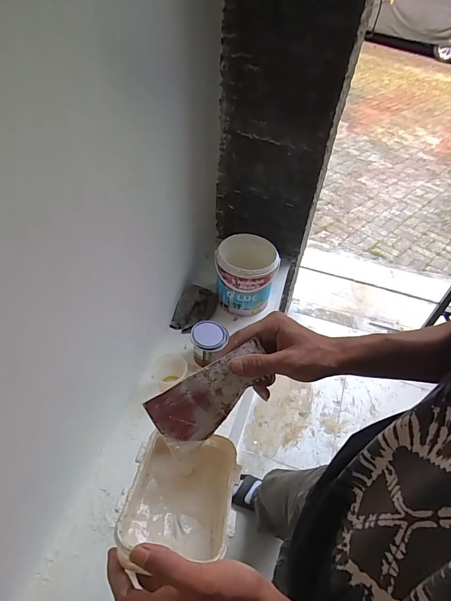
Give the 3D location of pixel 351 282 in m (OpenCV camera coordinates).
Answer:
(0.837, -0.103, 2.304)

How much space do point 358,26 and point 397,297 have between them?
1.73 m

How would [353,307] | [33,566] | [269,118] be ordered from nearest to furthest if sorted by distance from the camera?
[33,566], [269,118], [353,307]

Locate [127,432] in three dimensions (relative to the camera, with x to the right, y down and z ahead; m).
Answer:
(-0.241, 0.329, 0.834)

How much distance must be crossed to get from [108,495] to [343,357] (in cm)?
64.7

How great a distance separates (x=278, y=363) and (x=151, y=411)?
0.13m

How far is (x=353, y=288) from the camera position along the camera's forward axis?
2244 mm

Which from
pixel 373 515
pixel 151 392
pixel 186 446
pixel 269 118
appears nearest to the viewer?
pixel 373 515

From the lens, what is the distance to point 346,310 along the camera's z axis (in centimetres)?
201.7

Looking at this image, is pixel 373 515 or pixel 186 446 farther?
pixel 186 446

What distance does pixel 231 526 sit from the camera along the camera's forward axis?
0.30 meters

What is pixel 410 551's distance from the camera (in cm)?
22.0

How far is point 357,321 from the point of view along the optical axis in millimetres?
1941

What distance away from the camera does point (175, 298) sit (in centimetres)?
120.5

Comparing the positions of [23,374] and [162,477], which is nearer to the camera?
[162,477]

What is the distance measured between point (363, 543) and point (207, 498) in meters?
0.16

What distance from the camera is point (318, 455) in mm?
1366

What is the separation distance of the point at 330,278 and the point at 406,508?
2.20 m

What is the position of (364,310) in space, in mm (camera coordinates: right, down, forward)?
(820, 68, 2036)

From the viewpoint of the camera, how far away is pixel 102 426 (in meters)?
0.83

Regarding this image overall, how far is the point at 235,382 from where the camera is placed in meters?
0.34

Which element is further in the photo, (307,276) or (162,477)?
(307,276)

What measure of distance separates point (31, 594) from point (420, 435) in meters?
0.76
